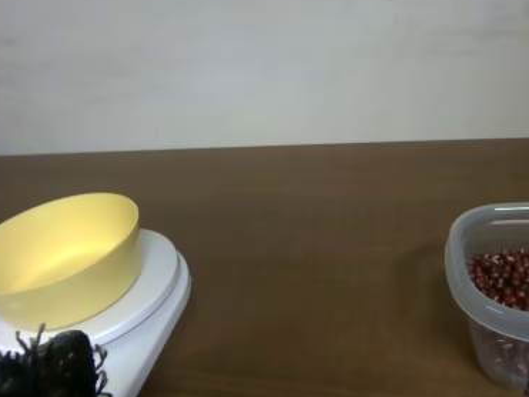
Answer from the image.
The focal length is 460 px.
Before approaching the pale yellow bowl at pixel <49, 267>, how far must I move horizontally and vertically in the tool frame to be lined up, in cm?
Left by 21.8 cm, down by 13.9 cm
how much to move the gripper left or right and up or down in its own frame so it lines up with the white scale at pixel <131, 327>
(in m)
Left by 0.130 m, down by 0.147 m
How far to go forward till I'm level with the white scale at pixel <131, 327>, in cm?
17.6 cm
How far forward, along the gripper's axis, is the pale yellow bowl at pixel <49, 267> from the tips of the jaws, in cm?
23.5 cm
